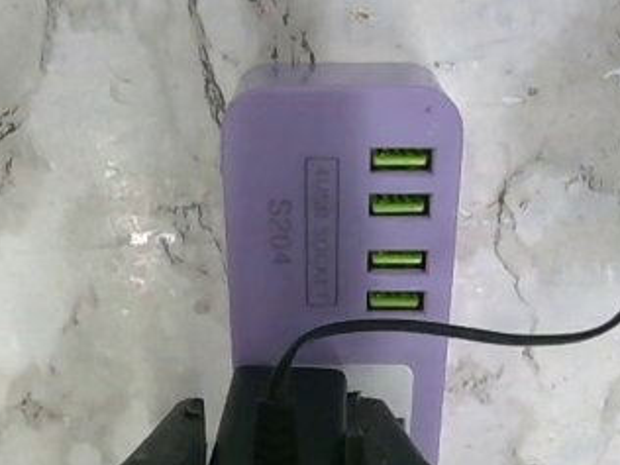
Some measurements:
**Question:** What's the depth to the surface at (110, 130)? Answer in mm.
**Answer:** 186 mm

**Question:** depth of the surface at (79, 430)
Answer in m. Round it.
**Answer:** 0.21 m

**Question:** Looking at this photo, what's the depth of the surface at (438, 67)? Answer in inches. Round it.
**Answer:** 7 in

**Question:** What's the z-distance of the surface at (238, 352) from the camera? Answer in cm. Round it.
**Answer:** 17 cm

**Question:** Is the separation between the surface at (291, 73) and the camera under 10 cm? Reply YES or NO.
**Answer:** NO

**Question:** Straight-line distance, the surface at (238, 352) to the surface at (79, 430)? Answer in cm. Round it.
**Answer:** 7 cm

